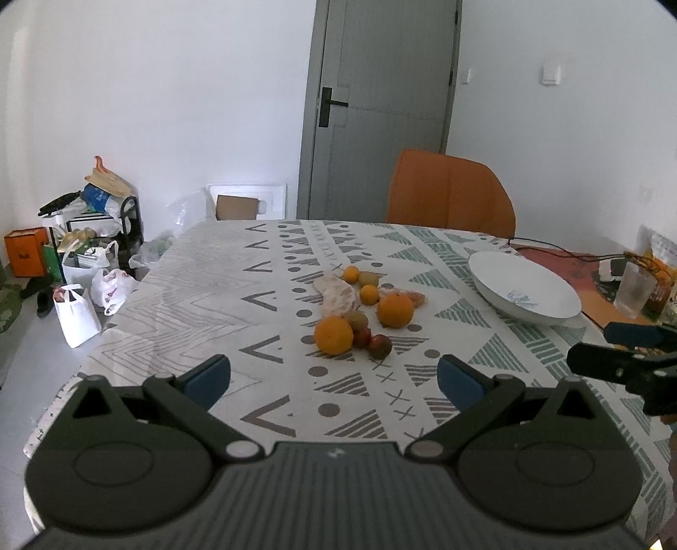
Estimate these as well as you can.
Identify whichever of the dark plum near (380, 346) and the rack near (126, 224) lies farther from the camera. I think the rack.
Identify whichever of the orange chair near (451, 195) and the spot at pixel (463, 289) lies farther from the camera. I think the orange chair near (451, 195).
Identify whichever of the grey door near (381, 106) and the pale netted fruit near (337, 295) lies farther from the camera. I think the grey door.
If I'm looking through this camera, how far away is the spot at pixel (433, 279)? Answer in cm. Depth: 47 centimetres.
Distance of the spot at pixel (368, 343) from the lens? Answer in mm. Maybe 320 millimetres.
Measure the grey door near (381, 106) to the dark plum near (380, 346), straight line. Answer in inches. About 67 inches.
